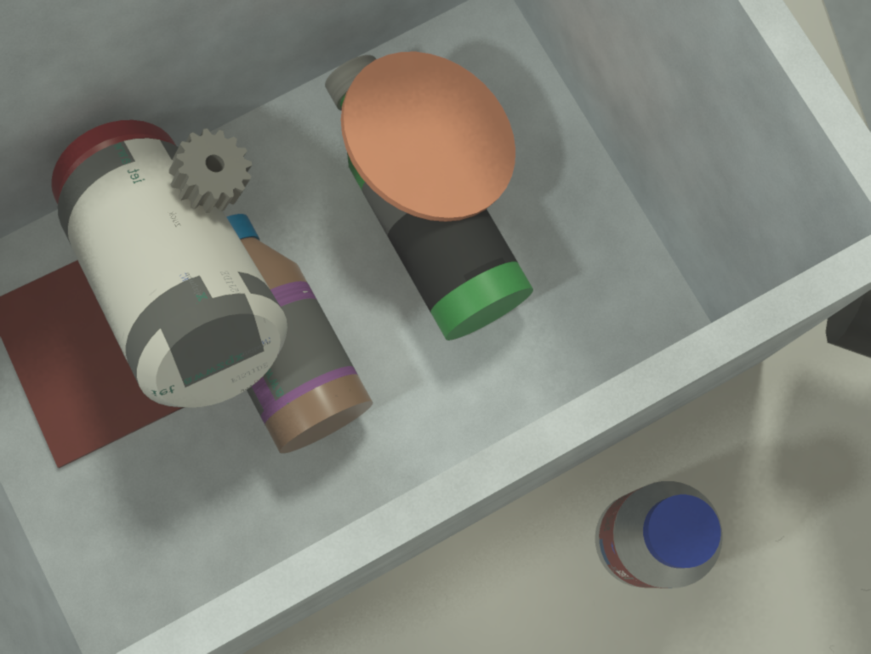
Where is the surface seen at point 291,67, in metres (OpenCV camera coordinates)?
(-0.074, -0.133, 0.617)

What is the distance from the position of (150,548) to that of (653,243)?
0.298 m

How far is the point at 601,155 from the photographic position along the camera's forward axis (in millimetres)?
634

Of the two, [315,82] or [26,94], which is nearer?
[26,94]

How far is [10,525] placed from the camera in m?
0.576

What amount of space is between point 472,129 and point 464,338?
0.346 ft

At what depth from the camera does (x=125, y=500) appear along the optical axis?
1.953 feet

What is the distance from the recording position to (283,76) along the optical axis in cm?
62.1

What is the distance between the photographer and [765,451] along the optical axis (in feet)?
1.985

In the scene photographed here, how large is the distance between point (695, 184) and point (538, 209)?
0.353 ft

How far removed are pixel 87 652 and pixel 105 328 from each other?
160 millimetres

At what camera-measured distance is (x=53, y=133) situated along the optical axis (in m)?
0.552

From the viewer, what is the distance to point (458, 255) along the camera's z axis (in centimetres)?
57.1

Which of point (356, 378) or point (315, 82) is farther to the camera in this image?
point (315, 82)

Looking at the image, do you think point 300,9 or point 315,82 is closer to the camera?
point 300,9

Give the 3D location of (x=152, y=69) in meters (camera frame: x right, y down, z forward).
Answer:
(-0.129, -0.117, 0.546)

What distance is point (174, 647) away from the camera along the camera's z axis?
371 millimetres
